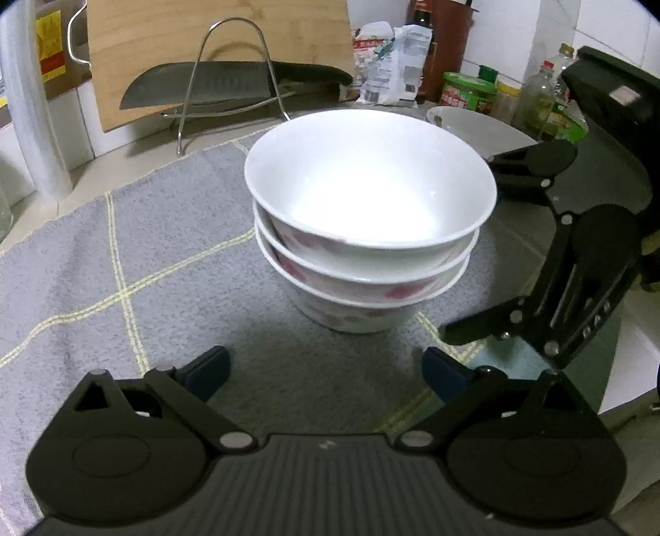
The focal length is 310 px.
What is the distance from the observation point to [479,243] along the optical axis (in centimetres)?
22.9

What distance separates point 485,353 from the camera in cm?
16.3

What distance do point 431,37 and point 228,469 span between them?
0.578 meters

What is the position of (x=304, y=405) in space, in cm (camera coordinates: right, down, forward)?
(-1.1, 6.2, 13.8)

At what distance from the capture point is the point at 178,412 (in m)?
0.070

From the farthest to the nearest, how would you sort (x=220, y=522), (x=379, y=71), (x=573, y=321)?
(x=379, y=71), (x=573, y=321), (x=220, y=522)

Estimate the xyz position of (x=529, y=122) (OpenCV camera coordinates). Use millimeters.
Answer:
(384, -294, 433)

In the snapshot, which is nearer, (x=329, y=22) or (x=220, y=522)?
(x=220, y=522)

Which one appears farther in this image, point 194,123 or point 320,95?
point 320,95

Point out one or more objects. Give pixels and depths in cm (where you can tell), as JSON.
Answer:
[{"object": "bamboo cutting board", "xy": [215, 45], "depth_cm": 25.5}, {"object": "wire rack", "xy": [231, 78]}, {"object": "bowls", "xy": [479, 128], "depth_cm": 34.5}, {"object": "grey checked mat", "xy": [124, 256], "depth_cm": 19.1}]

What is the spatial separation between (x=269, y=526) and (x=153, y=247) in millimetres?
211

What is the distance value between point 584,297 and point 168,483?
0.522 ft

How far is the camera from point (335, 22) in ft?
1.059

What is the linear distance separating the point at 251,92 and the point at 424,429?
367 mm

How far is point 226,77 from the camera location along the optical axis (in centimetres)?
27.5

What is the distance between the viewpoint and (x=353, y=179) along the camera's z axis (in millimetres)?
169

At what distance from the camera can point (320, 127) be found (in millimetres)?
154

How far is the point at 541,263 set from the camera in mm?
220
